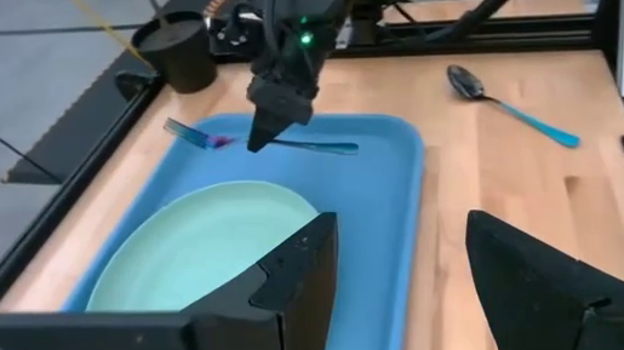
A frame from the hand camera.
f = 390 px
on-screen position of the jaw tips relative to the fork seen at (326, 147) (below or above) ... below
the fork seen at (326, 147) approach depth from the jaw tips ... 40.7 cm
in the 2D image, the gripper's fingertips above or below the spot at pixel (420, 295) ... above
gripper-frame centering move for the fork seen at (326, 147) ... left: 6.4 cm, down: 10.4 cm
